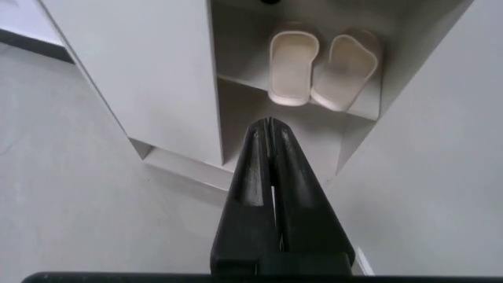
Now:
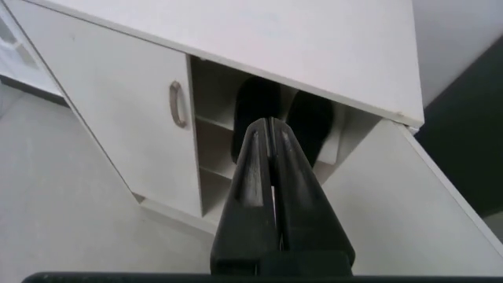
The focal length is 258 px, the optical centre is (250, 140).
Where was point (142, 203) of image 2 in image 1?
[146, 159]
